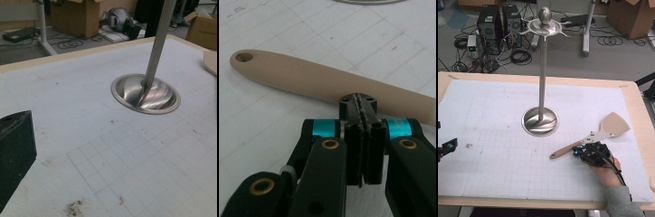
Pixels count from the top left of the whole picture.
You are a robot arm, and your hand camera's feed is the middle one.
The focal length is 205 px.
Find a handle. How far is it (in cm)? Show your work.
Pixel: (290, 76)
Edge pixels: (380, 111), (387, 83)
Size in the image = √((387 - 380)² + (111 - 83)²) = 29 px
Physical size ≈ 1.4 cm
Distance = focal length × physical size / size in the image = 205 × 1.4 / 29 = 9.9 cm
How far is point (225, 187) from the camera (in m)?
0.101
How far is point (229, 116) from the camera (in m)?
0.119
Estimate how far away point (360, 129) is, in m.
0.071
